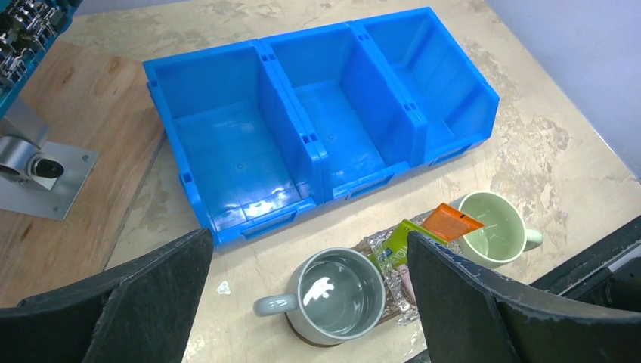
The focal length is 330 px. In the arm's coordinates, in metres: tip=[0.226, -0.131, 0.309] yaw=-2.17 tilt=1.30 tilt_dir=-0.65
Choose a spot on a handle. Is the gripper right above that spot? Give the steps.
Handle: pixel (277, 304)
Going straight down, the gripper lands at: (283, 295)
Offset right in the picture ≈ -0.005 m
Offset up in the picture ≈ -0.008 m
Picture right, in the arm's axes = (cos(yaw), sin(yaw)) = (cos(-2.17), sin(-2.17)) = (-0.564, -0.826)
Picture up, in the arm's axes = (-sin(yaw), cos(yaw)) = (0.826, -0.564)
Move = offset right · picture right + offset up · picture up = -0.005 · (-0.564, -0.826) + (-0.008) · (0.826, -0.564) = (-0.004, 0.009) m
New position = tip + move = (0.226, -0.131) + (-0.004, 0.009) = (0.222, -0.122) m
Distance to move = √((-0.004)² + 0.009²) = 0.010 m
Lined up (within 0.02 m)? 0.010 < 0.02, so yes
